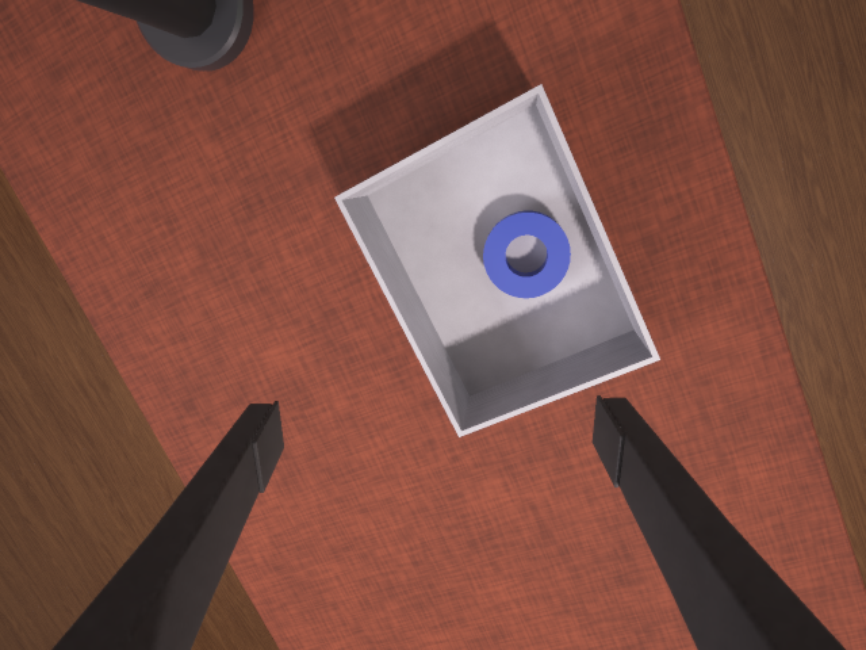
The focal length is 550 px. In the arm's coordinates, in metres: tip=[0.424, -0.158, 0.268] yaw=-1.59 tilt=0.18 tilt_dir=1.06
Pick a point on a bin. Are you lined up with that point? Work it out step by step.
Bin: pixel (452, 287)
Where the gripper would land: (494, 253)
Offset right in the picture ≈ -0.035 m
Offset up in the picture ≈ -0.032 m
Picture right, in the arm's axes = (cos(yaw), sin(yaw)) = (cos(-1.59), sin(-1.59)) = (-0.019, -1.000)
Picture up, in the arm's axes = (-sin(yaw), cos(yaw)) = (1.000, -0.019)
Move = offset right × picture right + offset up × picture up = -0.035 × (-0.019, -1.000) + (-0.032) × (1.000, -0.019) = (-0.031, 0.036) m
Target = tip + move = (0.424, -0.158) + (-0.031, 0.036) = (0.393, -0.122) m
Distance to move = √((-0.031)² + 0.036²) = 0.048 m
Lined up (within 0.02 m)? 0.048 ≥ 0.02, so no
